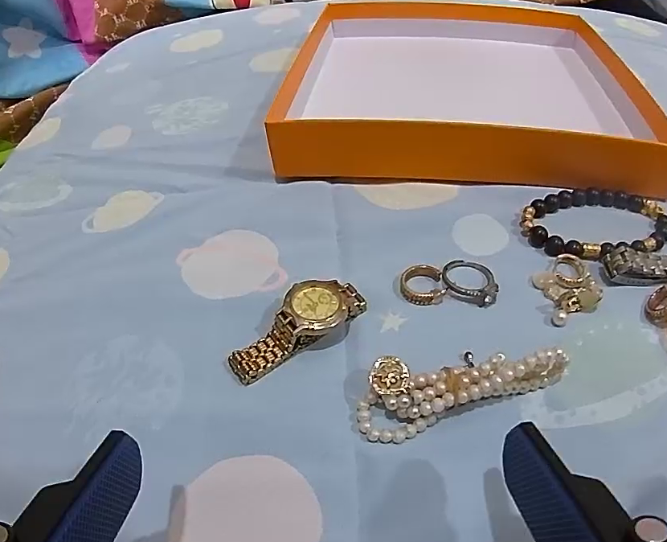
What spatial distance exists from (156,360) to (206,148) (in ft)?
0.472

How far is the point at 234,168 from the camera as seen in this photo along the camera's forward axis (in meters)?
0.256

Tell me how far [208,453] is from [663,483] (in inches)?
5.86

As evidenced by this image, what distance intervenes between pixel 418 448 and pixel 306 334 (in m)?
0.055

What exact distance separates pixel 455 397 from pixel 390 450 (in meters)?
0.026

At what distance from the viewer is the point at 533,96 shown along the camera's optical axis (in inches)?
11.37

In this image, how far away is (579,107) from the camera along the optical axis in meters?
0.277

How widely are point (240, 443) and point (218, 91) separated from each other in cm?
25.9

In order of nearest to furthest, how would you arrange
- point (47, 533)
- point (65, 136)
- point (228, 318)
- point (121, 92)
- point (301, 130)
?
point (47, 533)
point (228, 318)
point (301, 130)
point (65, 136)
point (121, 92)

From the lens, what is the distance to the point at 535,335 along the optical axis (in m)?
0.168

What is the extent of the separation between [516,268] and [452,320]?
0.038 meters

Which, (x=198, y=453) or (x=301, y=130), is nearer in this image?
(x=198, y=453)

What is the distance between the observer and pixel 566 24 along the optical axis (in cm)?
33.2

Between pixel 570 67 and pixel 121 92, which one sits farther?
pixel 121 92

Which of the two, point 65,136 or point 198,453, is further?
point 65,136

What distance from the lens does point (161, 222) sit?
23.1 cm

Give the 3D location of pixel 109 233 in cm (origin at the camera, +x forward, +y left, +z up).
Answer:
(23.0, 11.2, 2.0)

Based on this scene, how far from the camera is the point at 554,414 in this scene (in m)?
0.145

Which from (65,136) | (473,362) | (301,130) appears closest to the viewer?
(473,362)

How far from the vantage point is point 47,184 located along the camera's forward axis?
273 millimetres

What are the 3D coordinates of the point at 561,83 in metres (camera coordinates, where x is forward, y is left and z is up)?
(0.300, -0.158, 0.131)

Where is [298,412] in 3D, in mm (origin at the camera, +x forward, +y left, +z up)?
(157, 11, -46)

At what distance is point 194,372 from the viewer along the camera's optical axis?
0.170 meters
